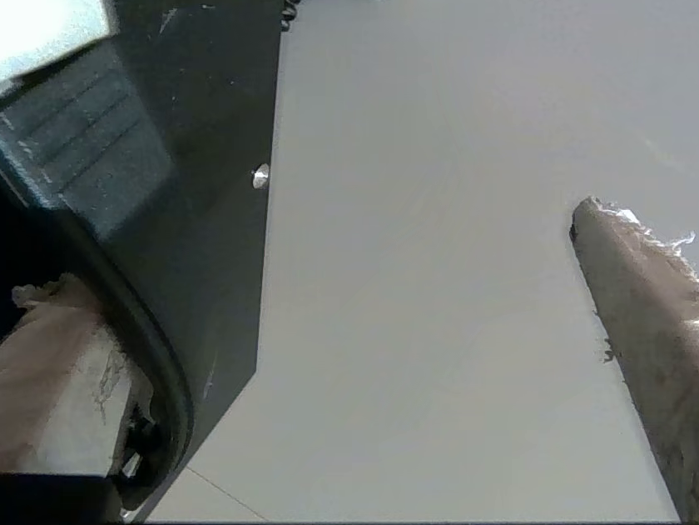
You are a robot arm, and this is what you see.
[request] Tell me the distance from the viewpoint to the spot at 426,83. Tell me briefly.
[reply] 32.9 centimeters from the camera.
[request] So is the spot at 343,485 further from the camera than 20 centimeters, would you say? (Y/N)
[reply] Y
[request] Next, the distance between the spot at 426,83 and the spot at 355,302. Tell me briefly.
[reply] I get 15.1 centimeters.
